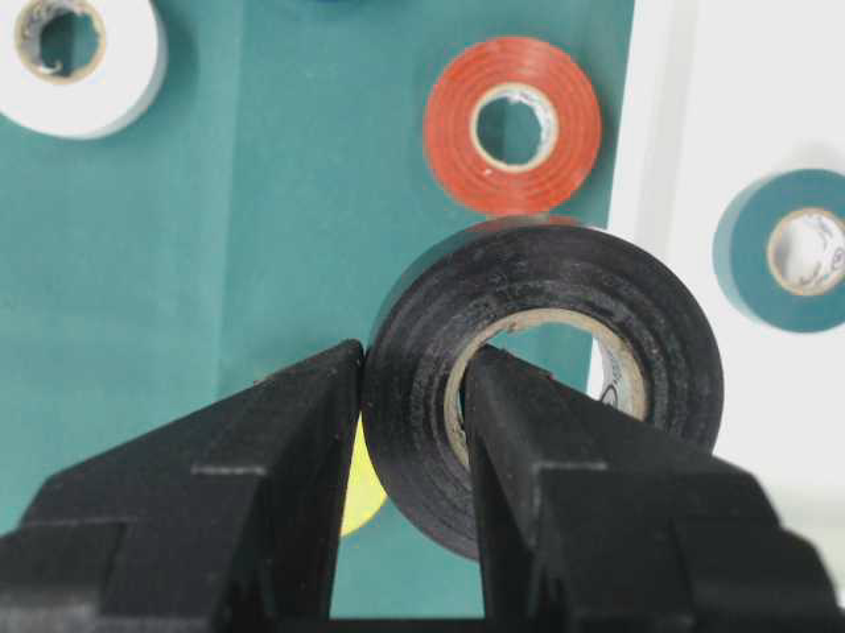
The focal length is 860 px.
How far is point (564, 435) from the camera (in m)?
0.098
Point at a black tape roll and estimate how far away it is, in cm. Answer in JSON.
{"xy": [506, 273], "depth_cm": 14.4}
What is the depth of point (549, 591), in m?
0.081
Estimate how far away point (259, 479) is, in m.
0.088
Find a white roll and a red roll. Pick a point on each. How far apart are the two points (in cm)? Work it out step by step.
White roll: at (89, 104), depth: about 33.3 cm
Red roll: at (518, 69), depth: about 34.1 cm
Difference across the image: about 16.8 cm
Depth difference = 34.1 - 33.3 = 0.8 cm
Total distance = sqrt(difference across the image^2 + depth difference^2) = sqrt(16.8^2 + 0.8^2) = 16.8 cm
